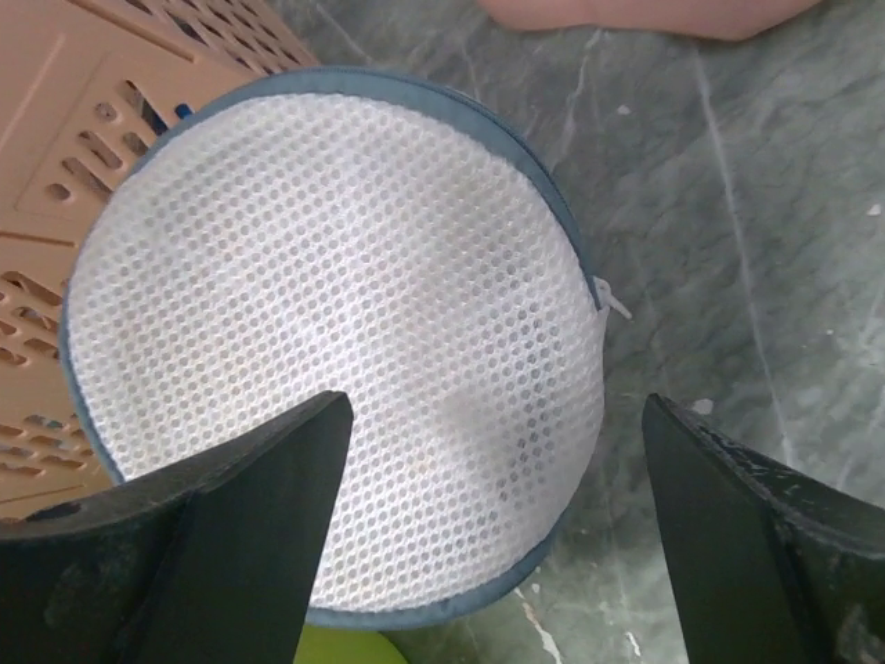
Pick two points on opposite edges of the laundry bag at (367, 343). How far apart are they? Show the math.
Physical size ≈ 15.0 cm
Opposite edges: (133, 172), (572, 492)
Size in the image = √((572 − 133)² + (492 − 172)²) = 543 px
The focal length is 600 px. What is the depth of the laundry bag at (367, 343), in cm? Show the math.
Depth = focal length × physical size / size in the image = 600 × 15.0 / 543 = 16.6 cm
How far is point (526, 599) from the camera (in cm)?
27.1
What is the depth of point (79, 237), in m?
0.209
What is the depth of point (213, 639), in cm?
8.4
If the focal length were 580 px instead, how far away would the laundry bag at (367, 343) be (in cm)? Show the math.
Depth = focal length × physical size / size in the image = 580 × 15.0 / 543 = 16.0 cm
